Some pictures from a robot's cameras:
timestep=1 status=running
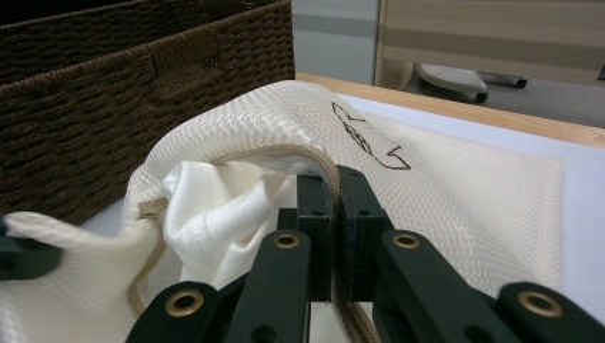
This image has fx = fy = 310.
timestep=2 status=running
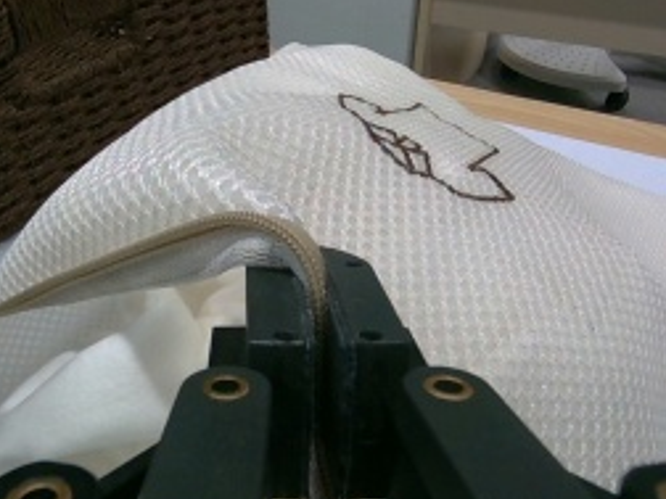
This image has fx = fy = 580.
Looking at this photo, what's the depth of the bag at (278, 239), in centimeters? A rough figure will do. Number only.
10
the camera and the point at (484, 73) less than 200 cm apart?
Yes
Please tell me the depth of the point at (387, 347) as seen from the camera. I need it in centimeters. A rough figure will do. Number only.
8
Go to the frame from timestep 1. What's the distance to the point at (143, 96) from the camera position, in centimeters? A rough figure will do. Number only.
28
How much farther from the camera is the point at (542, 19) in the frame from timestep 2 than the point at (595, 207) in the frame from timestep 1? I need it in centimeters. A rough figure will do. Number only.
100
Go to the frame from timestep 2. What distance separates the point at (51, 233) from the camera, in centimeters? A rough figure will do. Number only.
13
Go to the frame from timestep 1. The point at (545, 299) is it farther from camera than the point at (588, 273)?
No
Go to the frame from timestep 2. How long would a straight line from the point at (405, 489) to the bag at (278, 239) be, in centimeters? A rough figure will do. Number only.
4
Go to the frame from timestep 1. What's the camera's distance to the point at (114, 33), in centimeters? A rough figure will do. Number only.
47
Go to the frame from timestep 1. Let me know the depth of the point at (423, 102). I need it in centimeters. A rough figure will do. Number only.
42
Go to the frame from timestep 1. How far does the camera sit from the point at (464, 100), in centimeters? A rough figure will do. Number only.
150
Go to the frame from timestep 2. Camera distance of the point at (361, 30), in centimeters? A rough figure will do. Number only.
137
